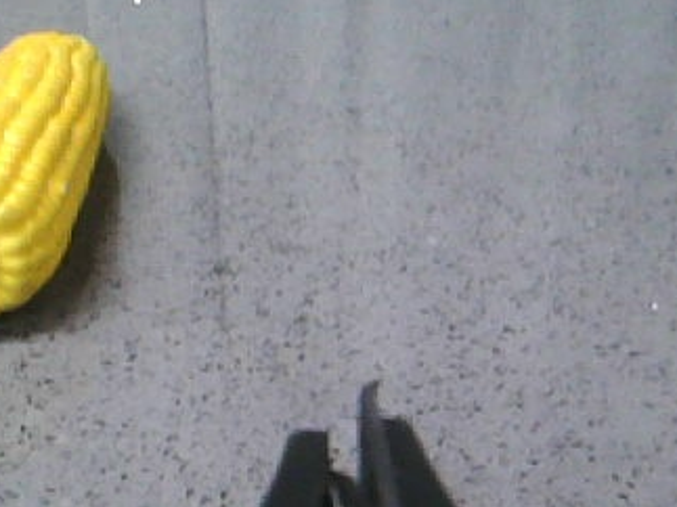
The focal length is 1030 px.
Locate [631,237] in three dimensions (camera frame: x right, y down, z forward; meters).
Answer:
(0.093, -0.005, 0.330)

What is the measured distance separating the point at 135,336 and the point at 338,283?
6.2 cm

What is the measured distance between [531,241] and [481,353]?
66mm

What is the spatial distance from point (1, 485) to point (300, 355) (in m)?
0.081

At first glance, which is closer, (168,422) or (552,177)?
(168,422)

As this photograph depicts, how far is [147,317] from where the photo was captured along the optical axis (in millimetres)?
289

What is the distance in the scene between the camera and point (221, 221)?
33.8 centimetres

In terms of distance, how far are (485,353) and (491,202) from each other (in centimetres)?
8.9

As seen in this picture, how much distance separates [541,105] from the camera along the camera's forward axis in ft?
1.405

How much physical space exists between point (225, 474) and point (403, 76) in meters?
0.266

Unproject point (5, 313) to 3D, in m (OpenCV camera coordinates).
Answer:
(-0.094, 0.017, 0.291)

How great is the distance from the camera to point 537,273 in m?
0.310

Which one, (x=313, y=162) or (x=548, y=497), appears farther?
(x=313, y=162)

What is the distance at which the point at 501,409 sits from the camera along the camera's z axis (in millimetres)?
254

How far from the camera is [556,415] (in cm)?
25.2

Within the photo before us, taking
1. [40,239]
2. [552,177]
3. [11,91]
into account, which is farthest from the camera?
[552,177]

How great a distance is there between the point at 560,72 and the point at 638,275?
177 millimetres

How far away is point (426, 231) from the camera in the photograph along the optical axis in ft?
1.093

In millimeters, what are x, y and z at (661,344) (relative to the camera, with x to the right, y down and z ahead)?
(87, 24, 279)

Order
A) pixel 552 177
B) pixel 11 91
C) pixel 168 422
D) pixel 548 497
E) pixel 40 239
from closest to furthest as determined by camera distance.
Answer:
pixel 548 497 < pixel 168 422 < pixel 40 239 < pixel 11 91 < pixel 552 177

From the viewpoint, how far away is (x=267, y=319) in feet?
0.944

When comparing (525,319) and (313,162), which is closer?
(525,319)

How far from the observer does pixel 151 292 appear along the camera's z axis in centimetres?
30.1
